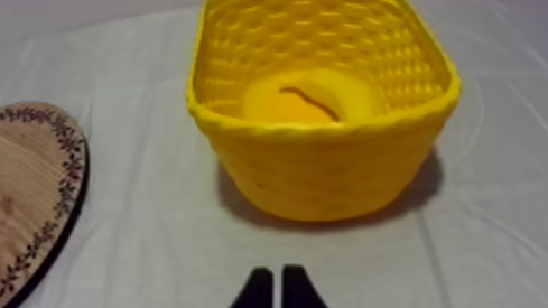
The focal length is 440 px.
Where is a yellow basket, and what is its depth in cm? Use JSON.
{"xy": [324, 171], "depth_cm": 26.3}
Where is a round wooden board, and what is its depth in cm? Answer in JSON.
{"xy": [5, 208], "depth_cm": 34.2}
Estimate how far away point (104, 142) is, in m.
0.394
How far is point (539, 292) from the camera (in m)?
0.278
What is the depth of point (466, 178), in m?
0.350
